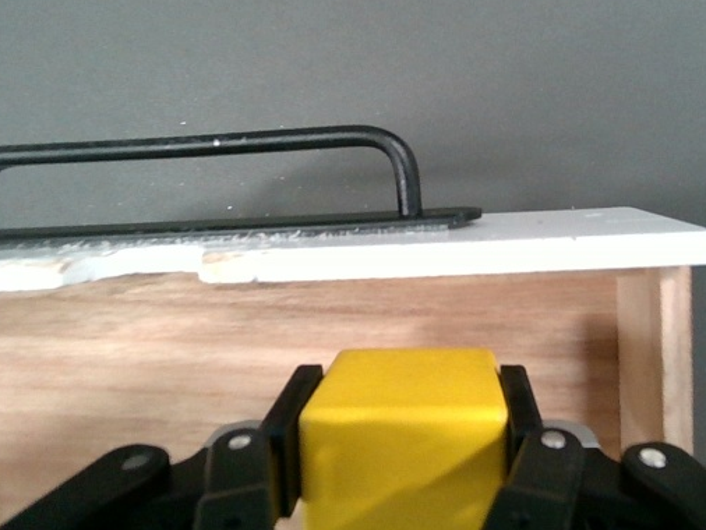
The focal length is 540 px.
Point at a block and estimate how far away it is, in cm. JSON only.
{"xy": [401, 427], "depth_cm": 12.9}
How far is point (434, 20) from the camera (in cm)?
31.8
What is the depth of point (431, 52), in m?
0.320
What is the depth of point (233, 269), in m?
0.154
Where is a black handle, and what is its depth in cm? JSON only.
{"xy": [4, 158], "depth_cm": 18.3}
